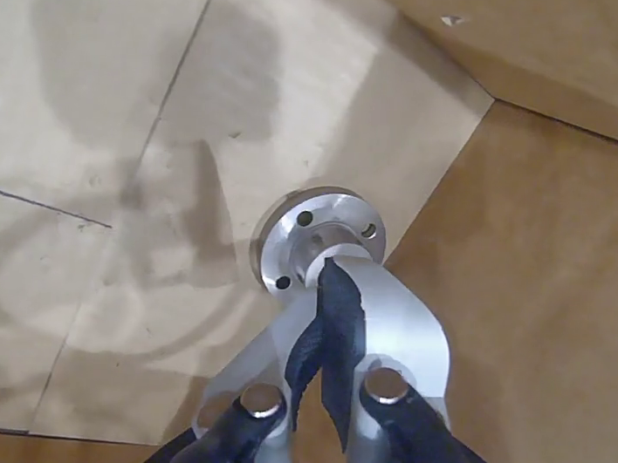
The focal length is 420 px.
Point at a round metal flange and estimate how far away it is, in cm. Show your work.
Position in the image: (319, 224)
Endpoints: (255, 258), (378, 213)
Size in pixels = √((378 - 255)² + (258 - 213)²) = 131 px
True size ≈ 5.5 cm
Distance from the camera = focal length × true size / size in pixels = 420 × 5.5 / 131 = 17.6 cm
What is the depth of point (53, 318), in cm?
15.8
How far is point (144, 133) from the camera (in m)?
0.14
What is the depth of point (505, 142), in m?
0.17
